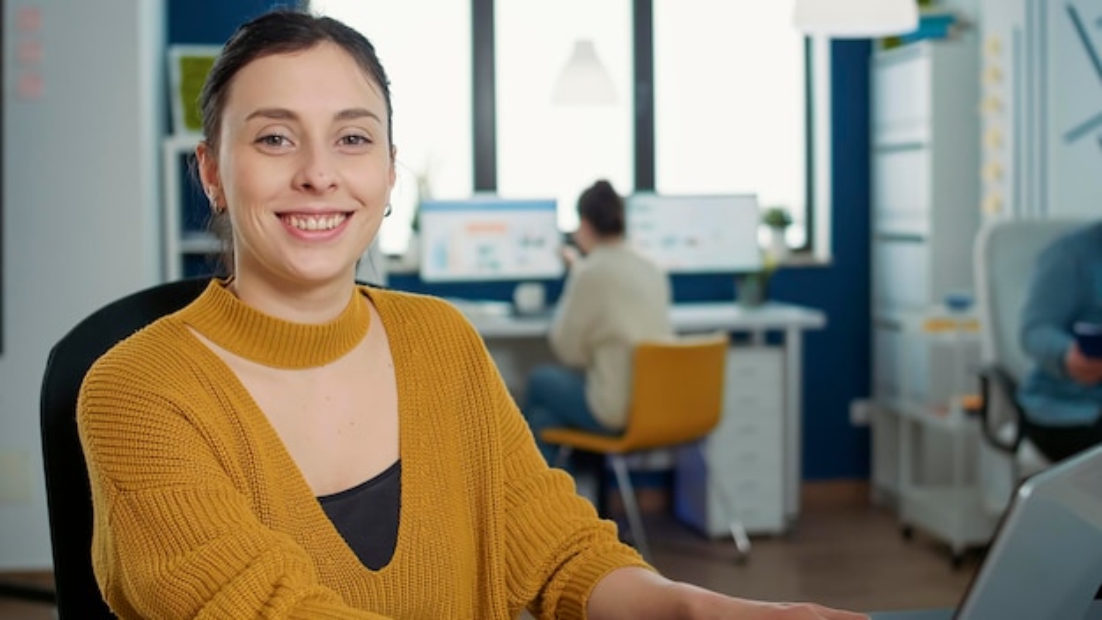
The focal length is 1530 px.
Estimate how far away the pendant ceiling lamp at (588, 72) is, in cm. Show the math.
Endpoints: (584, 39), (584, 106)
Real span ≈ 23.1 cm
Span in the image = 106 - 39 = 67 px
Distance from the camera = focal length * real span / span in the image = 1530 * 23.1 / 67 = 527.5 cm
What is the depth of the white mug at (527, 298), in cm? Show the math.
Endpoints: (512, 298), (546, 298)
Real span ≈ 11.8 cm
Span in the image = 546 - 512 = 34 px
Distance from the camera = focal length * real span / span in the image = 1530 * 11.8 / 34 = 531.0 cm
